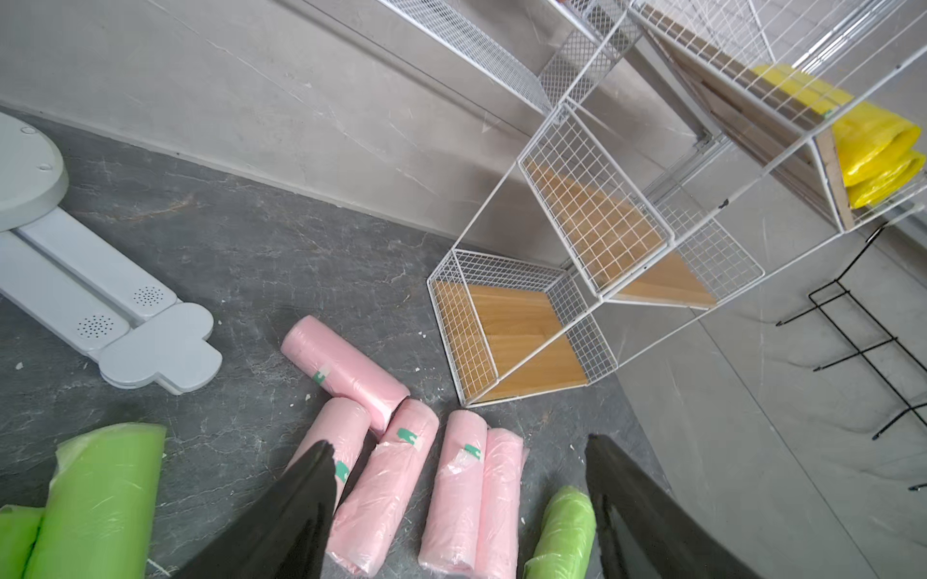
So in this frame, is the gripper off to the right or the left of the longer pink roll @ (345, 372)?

right

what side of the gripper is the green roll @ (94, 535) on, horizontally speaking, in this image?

left

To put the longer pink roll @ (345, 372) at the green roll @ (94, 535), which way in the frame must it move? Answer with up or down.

down

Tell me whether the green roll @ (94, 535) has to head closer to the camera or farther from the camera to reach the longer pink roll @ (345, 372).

farther

